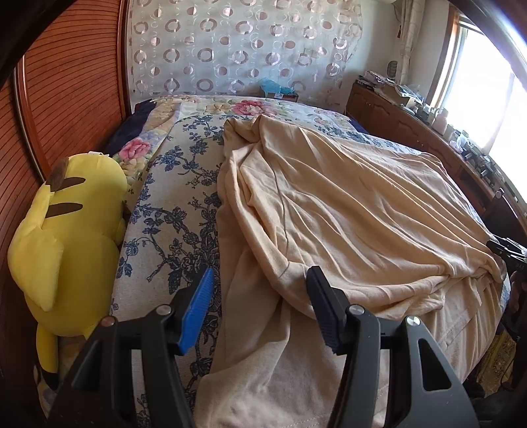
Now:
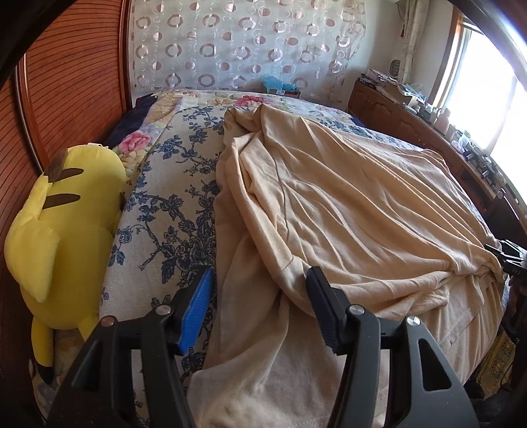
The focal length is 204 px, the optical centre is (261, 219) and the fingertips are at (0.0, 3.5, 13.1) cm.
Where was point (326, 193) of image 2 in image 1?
[324, 203]
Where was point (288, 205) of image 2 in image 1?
[287, 216]
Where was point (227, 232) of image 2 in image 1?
[230, 245]
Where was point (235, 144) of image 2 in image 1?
[234, 158]
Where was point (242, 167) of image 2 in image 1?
[241, 180]
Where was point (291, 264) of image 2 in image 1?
[287, 270]
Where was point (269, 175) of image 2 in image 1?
[269, 187]
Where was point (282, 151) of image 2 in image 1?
[281, 162]
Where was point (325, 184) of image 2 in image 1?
[323, 194]
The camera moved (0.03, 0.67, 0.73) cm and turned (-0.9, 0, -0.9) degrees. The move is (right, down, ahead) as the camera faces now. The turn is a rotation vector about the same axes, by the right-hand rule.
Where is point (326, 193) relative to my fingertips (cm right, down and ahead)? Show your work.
Match in image 1: (324, 203)
Lens distortion: small
Without the rotation = (324, 203) rotated by (0.9, 0, 0.9) degrees = (324, 201)
Parallax in y = 201 - 193 = 8 px, too small to triangulate
Depth ≈ 17.7 cm
Right of the camera ≈ 5.9 cm
Down from the camera ≈ -2.4 cm
Offset = (right, down, depth) - fingertips = (5.9, -2.4, 17.7) - (0.0, 3.5, 13.1) = (5.9, -5.9, 4.6) cm
Between the fingers? no
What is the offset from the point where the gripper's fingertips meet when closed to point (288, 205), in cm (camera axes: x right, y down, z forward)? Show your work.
Match in image 1: (287, 216)
Lens distortion: small
Without the rotation = (287, 216) rotated by (0.9, 0, 0.9) degrees = (287, 213)
Parallax in y = 213 - 205 = 8 px, too small to triangulate
Depth ≈ 15.7 cm
Right of the camera = (x - centre x) * depth / focal length = (288 - 261) * 15.7 / 204 = 2.1 cm
Down from the camera = (y - centre y) * depth / focal length = (205 - 219) * 15.7 / 204 = -1.1 cm
Offset = (right, down, depth) - fingertips = (2.1, -1.1, 15.7) - (0.0, 3.5, 13.1) = (2.1, -4.6, 2.6) cm
Between the fingers? no
